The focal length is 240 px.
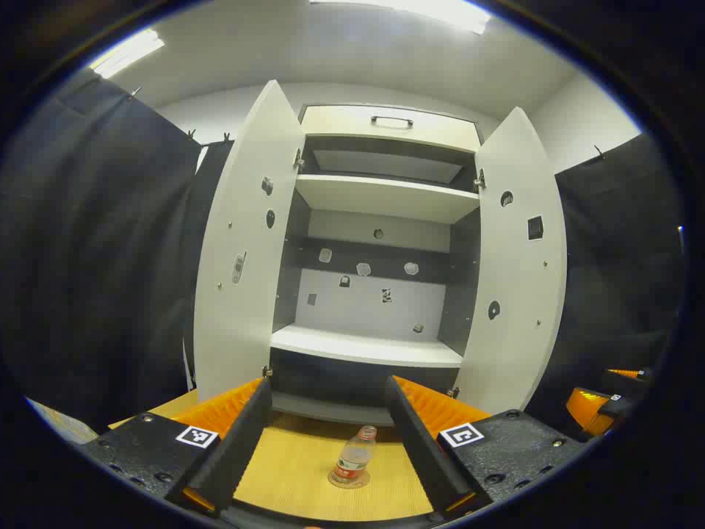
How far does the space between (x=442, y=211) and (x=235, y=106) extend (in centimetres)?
157.8

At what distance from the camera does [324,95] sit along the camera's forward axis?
1110mm

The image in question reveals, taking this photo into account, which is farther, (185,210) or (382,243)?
(185,210)

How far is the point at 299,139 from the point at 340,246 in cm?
41.6

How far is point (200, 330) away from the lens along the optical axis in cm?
25.2

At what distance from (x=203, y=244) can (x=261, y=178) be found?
19.2 centimetres

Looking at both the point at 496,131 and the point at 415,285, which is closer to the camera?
the point at 496,131

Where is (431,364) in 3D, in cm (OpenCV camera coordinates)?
(18.9, 26.1, 48.0)

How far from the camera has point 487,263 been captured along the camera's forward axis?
0.462 m

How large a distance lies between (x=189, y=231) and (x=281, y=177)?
2.681ft

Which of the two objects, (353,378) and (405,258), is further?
(405,258)

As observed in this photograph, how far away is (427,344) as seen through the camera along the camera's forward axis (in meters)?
0.657

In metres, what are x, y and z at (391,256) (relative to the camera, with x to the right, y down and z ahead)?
(0.132, -0.030, 0.793)

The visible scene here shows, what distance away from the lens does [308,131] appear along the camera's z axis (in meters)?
0.560

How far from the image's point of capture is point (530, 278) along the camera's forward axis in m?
0.305

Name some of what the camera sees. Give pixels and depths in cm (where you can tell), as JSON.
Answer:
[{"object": "small clear bottle", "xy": [352, 461]}, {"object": "wooden table", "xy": [288, 470]}, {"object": "white cabinet", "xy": [376, 198], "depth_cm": 64.8}]

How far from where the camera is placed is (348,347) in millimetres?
543

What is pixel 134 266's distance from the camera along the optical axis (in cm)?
64.5
